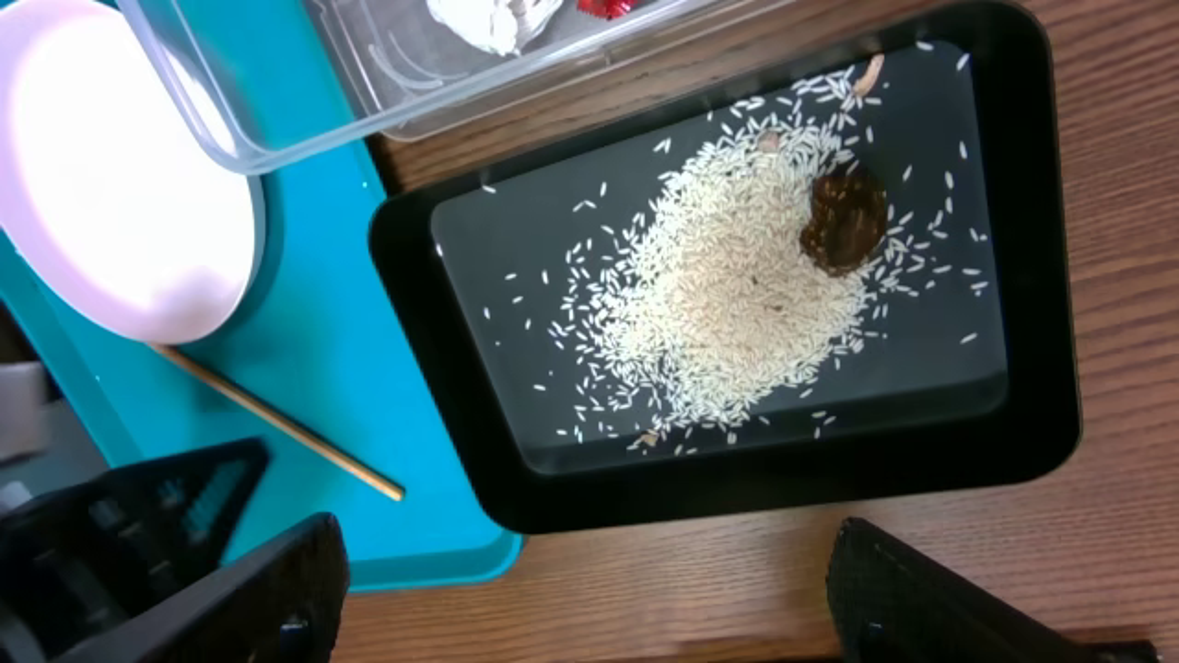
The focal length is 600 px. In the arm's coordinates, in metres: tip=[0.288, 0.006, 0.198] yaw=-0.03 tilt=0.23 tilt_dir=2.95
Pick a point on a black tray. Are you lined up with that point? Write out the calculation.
Black tray: pixel (960, 413)
Going straight down, the gripper lands at: (686, 240)
Offset right in the picture ≈ 0.132 m
Offset up in the picture ≈ -0.074 m
Picture right, in the arm's axes = (cos(yaw), sin(yaw)) = (cos(-0.03), sin(-0.03)) = (1.000, -0.030)
Picture up, in the arm's axes = (-sin(yaw), cos(yaw)) = (0.030, 1.000)
Move = offset right × picture right + offset up × picture up = 0.132 × (1.000, -0.030) + (-0.074) × (0.030, 1.000) = (0.130, -0.078) m
Goal = tip + move = (0.288, 0.006) + (0.130, -0.078) = (0.418, -0.072) m
Length of the move = √(0.130² + (-0.078)²) = 0.152 m
Lined up (within 0.02 m)? 0.152 ≥ 0.02, so no
